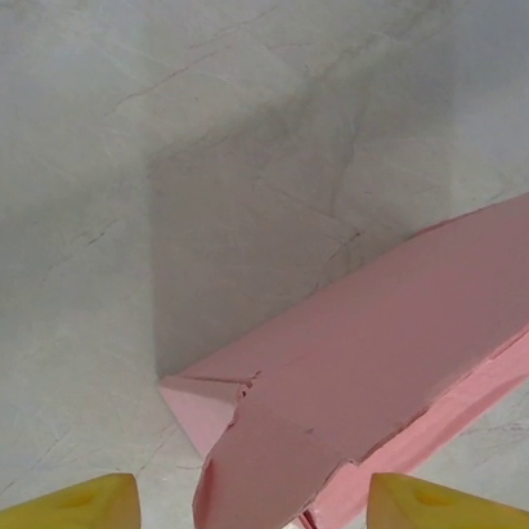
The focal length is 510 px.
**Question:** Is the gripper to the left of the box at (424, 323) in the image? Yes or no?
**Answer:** yes

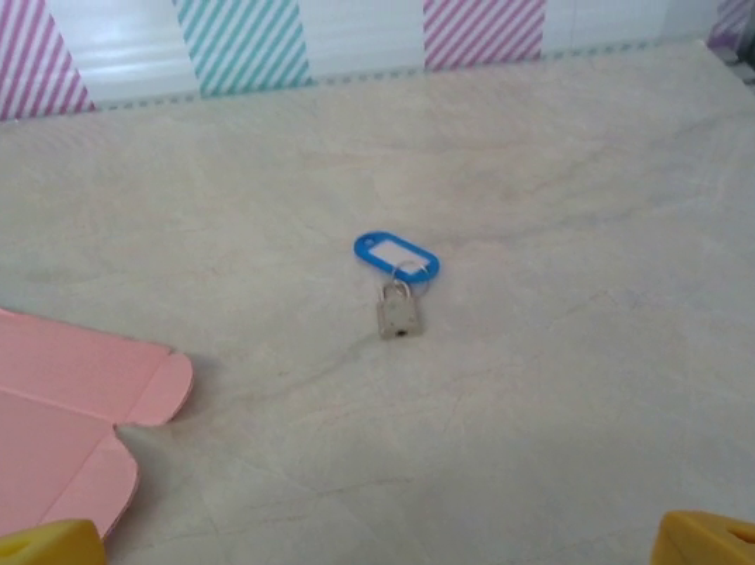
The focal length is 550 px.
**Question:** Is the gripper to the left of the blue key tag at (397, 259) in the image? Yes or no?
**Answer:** yes

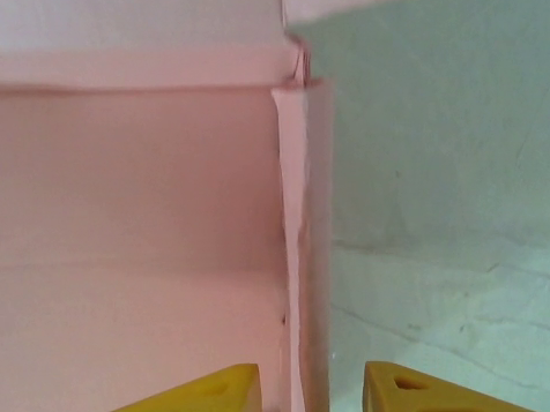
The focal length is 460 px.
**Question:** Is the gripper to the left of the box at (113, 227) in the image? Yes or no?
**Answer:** no

